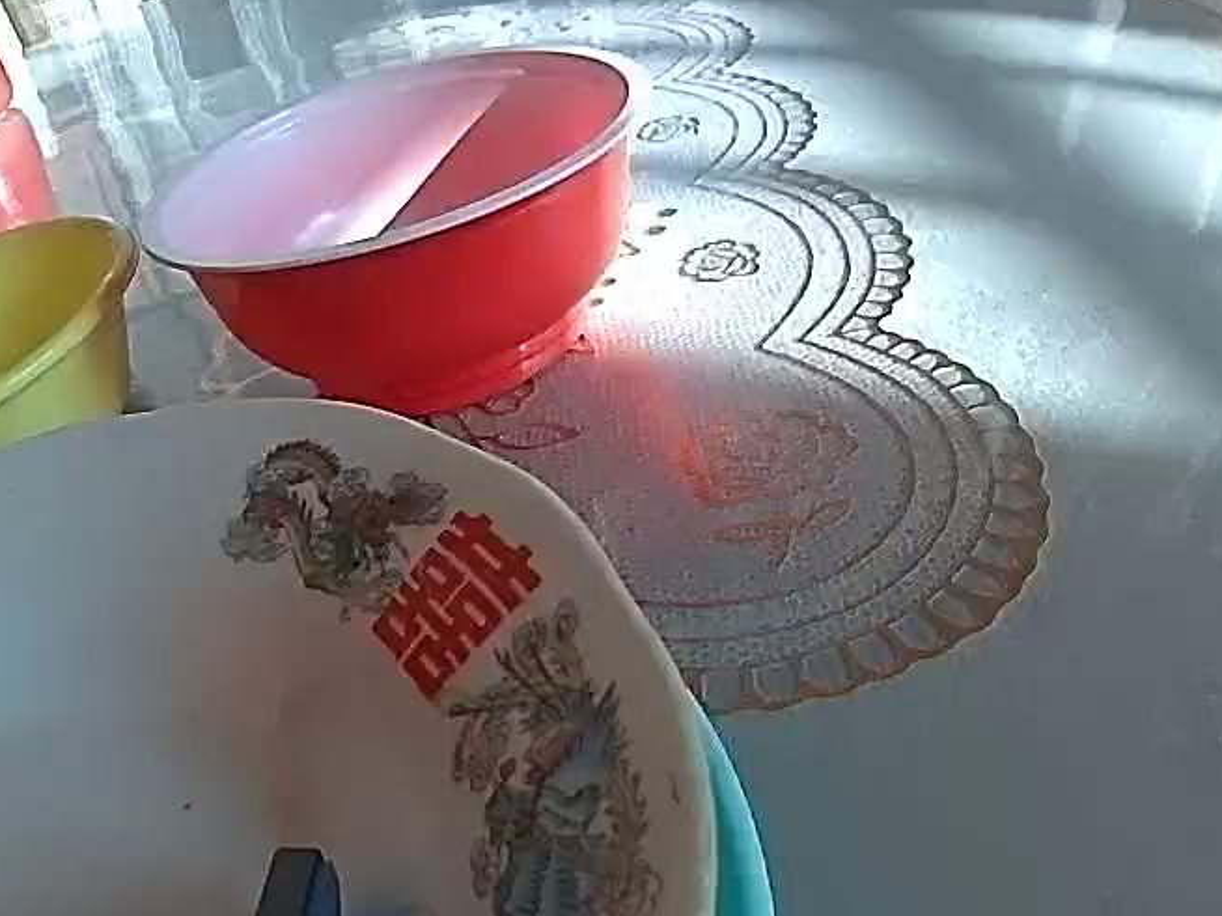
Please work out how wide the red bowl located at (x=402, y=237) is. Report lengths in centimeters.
8.8 cm
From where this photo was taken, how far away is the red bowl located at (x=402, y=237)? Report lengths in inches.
8.0 in
